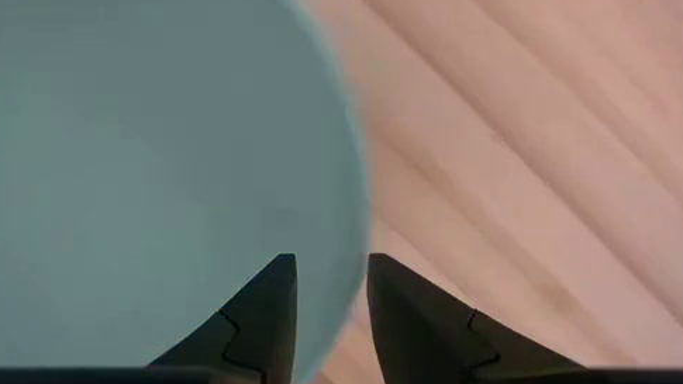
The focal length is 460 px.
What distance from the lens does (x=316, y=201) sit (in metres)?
0.179

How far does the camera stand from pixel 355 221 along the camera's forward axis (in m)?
0.181

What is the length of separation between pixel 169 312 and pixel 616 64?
19.8cm

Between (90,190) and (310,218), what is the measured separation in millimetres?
90

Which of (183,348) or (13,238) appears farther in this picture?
(13,238)

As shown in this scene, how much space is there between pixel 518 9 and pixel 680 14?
5.7 centimetres

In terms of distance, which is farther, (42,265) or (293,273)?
(42,265)

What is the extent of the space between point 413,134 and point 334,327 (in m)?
0.084

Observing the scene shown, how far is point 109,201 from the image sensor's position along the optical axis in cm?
17.7

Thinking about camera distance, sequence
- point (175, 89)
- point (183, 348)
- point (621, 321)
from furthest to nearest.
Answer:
point (621, 321)
point (175, 89)
point (183, 348)

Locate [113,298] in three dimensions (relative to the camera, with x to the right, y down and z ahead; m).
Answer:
(-0.097, 0.045, 0.183)

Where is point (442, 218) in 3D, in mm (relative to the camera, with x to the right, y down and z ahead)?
(39, 11, 183)

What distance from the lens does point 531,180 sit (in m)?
0.182

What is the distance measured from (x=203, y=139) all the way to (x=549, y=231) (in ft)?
0.459

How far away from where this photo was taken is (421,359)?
7.5 cm

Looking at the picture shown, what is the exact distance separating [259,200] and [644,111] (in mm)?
148

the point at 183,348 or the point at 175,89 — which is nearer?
the point at 183,348

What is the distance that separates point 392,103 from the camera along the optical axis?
0.569 feet

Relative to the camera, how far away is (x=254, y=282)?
0.086m

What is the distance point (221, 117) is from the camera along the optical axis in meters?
0.172

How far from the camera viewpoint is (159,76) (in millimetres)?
168

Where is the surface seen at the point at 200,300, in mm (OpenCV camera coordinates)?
(-59, 45, 185)

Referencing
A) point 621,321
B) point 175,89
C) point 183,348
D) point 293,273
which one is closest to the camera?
point 183,348
